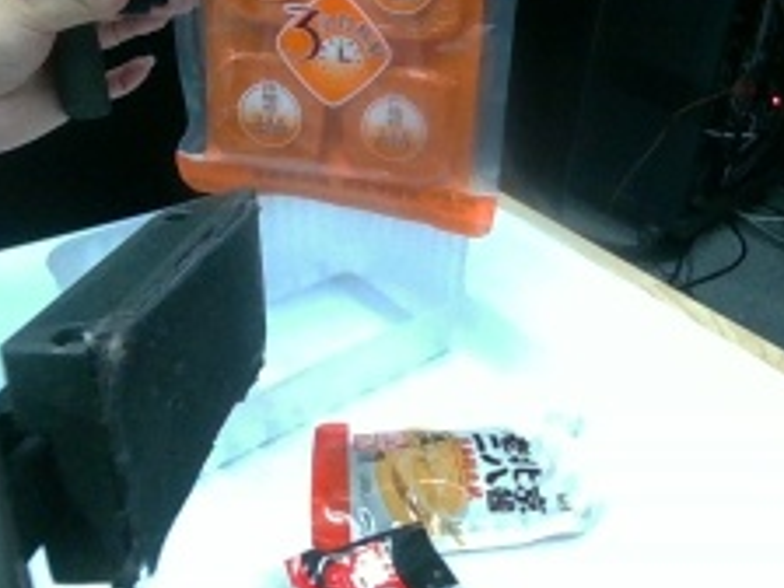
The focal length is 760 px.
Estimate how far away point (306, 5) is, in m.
0.40
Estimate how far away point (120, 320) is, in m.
0.07
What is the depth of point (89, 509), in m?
0.07
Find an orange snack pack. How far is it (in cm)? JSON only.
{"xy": [344, 43], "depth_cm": 40.6}
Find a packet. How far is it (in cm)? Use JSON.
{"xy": [484, 484], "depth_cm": 41.8}
